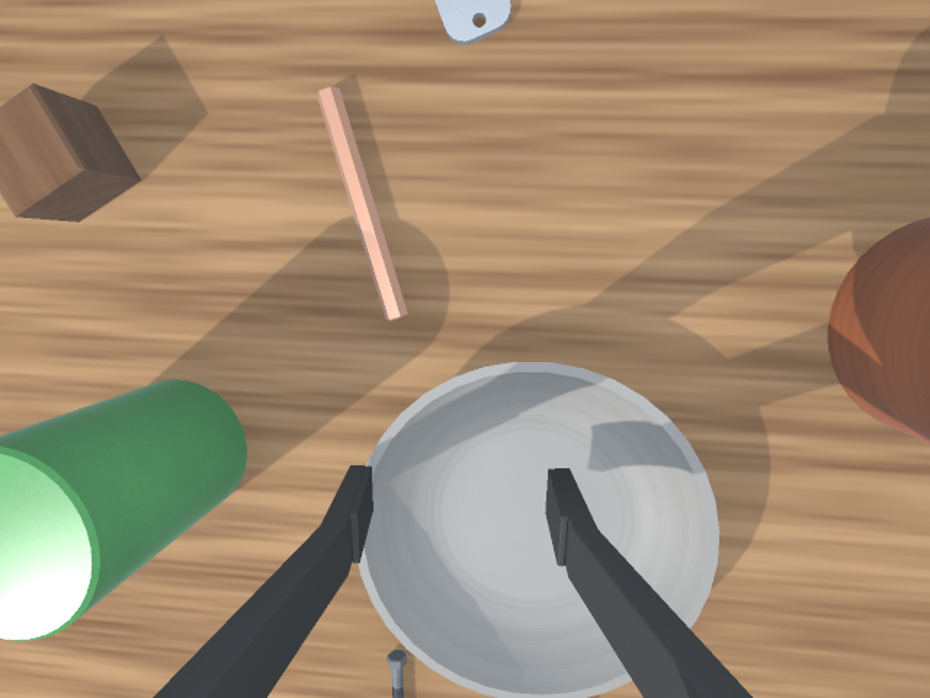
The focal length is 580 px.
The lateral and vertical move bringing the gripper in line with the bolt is 2.2 centimeters to the left and 7.3 centimeters down.
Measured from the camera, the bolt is 20.1 centimeters away.
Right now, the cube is 14.8 centimeters from the gripper tips.
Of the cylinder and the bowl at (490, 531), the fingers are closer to the bowl.
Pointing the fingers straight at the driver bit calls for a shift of 3.0 centimeters to the left and 8.1 centimeters up.
